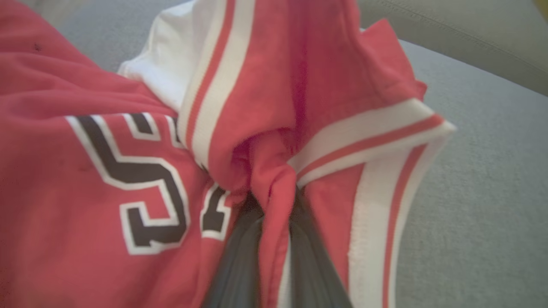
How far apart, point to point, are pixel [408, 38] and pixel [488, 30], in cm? Best guess: 14.5 cm.
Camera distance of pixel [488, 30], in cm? Close to 33.9 cm.
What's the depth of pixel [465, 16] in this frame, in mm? It's about 329 mm away.
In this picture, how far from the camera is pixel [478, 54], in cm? Roughly 36.1 cm from the viewpoint.
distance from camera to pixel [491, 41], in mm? Close to 347 mm.
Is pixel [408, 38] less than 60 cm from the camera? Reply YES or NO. YES
